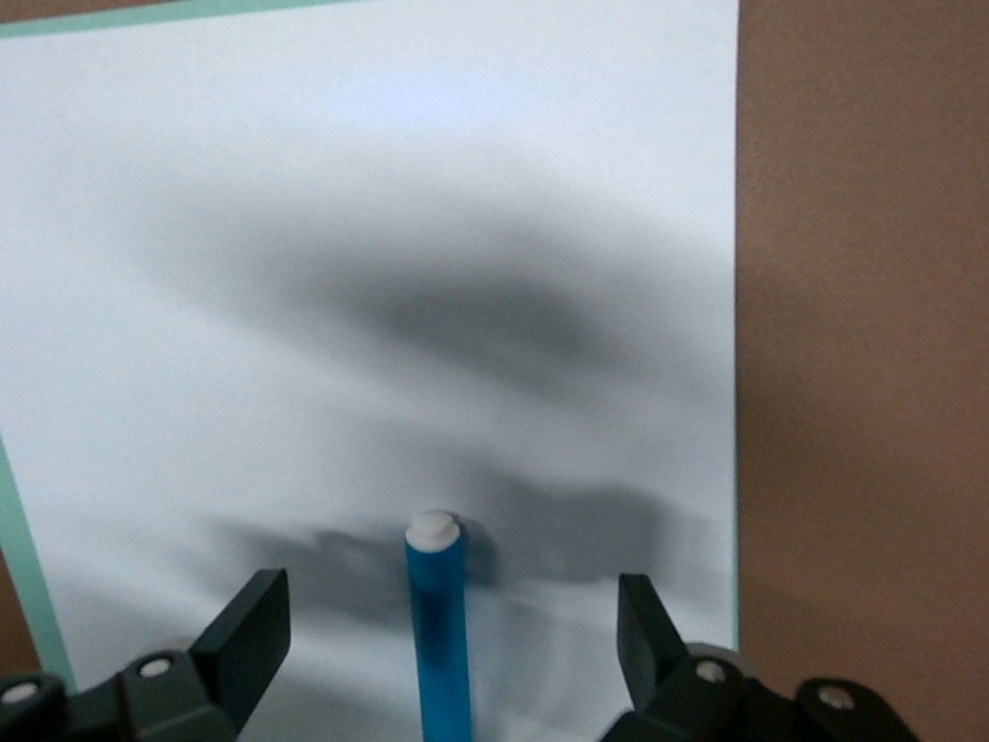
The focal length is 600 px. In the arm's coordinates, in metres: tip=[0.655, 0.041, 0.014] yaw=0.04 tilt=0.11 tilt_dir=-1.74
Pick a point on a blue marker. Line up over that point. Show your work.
Blue marker: at (435, 540)
Going straight down, the gripper lands at: (459, 584)
Error right in the image: about -0.008 m
Error up in the image: about 0.012 m
Image right, in the arm's axes = (cos(yaw), sin(yaw)) = (cos(0.04), sin(0.04)) = (0.999, 0.040)
Image up, in the arm's axes = (-sin(yaw), cos(yaw)) = (-0.040, 0.999)
Move = error right * image right + error up * image up = -0.008 * (0.999, 0.040) + 0.012 * (-0.040, 0.999) = (-0.008, 0.012) m
Target = tip + move = (0.655, 0.041) + (-0.008, 0.012) = (0.647, 0.053) m
Distance to move = sqrt((-0.008)^2 + 0.012^2) = 0.014 m
Lined up already (within 0.02 m)? 0.014 < 0.02, so yes
